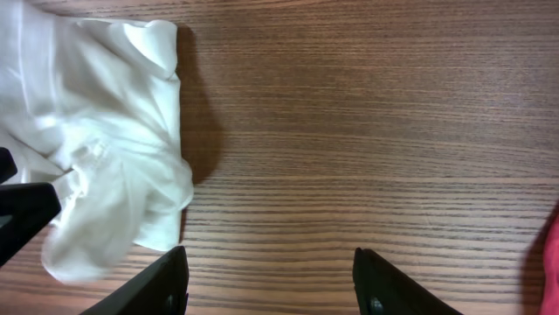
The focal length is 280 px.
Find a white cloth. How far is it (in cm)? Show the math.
Position in the image: (90, 117)
Edges: (81, 19), (107, 271)
Size in the image = sqrt((107 - 81)^2 + (271 - 19)^2) = 253 px
True size: about 15.9 cm
Distance = focal length * true size / size in the image = 280 * 15.9 / 253 = 17.6 cm
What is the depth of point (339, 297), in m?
0.239
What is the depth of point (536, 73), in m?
0.179
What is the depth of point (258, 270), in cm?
24.1
